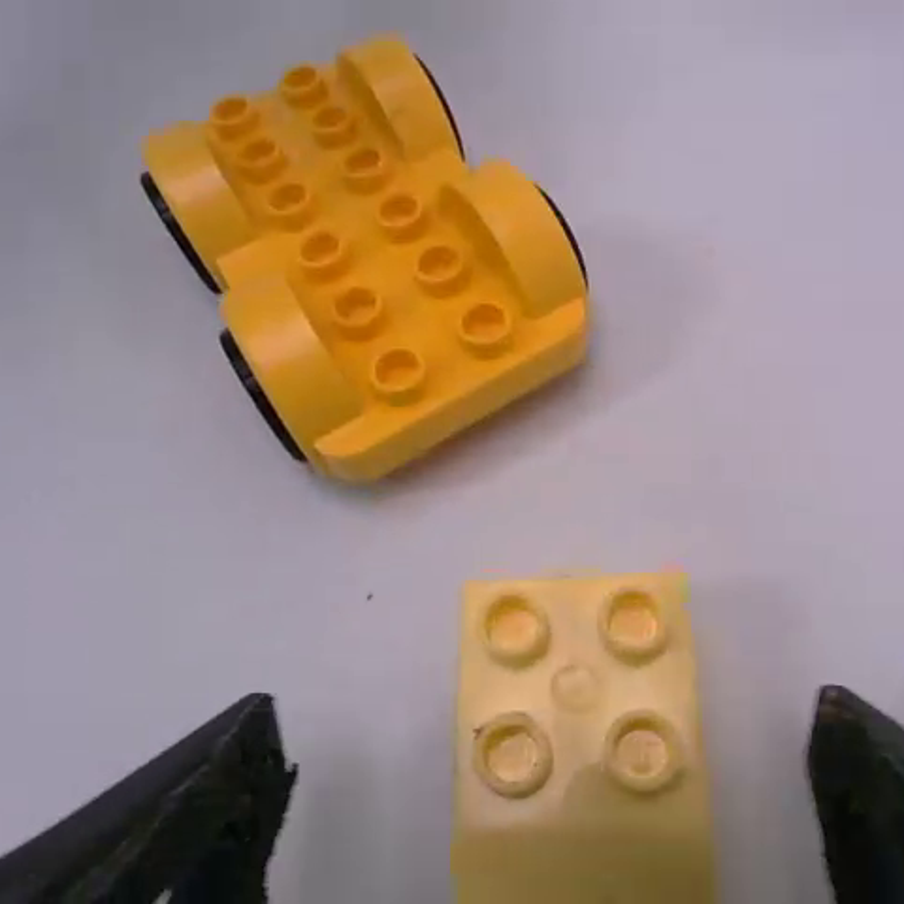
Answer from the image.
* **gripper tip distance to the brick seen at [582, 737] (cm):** 0.6
